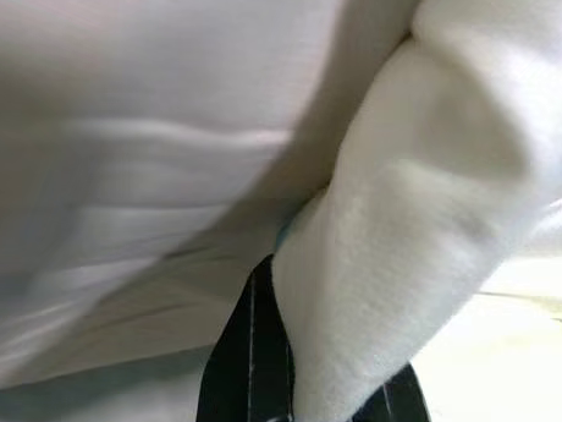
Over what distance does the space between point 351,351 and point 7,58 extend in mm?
61

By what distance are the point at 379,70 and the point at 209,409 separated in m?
0.052

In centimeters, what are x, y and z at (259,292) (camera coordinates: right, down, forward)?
(-0.3, 1.2, 7.5)

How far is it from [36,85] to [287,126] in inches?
1.48

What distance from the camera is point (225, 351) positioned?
0.071 metres

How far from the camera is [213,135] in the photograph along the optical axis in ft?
0.221

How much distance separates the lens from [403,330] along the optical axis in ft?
0.200

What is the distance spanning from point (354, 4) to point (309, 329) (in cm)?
4.2

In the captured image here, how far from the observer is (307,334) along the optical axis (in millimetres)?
66

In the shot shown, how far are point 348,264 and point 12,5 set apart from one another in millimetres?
53

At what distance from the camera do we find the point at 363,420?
0.204 feet

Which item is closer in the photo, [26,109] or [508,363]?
[26,109]

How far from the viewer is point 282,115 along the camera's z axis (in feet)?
0.231

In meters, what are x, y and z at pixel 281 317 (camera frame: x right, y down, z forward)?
(0.000, 0.016, 0.074)

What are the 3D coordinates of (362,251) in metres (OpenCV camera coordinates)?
(0.010, 0.005, 0.061)

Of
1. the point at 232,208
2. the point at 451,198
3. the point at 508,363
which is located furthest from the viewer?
the point at 508,363

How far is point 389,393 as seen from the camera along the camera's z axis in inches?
2.56

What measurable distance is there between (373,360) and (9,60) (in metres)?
0.064

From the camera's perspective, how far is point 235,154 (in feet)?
0.235

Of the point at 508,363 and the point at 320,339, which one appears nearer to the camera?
the point at 320,339

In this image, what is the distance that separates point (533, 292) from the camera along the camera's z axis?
0.400 ft

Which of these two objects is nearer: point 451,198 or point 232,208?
point 451,198

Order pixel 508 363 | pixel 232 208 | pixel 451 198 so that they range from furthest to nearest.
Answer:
pixel 508 363, pixel 232 208, pixel 451 198
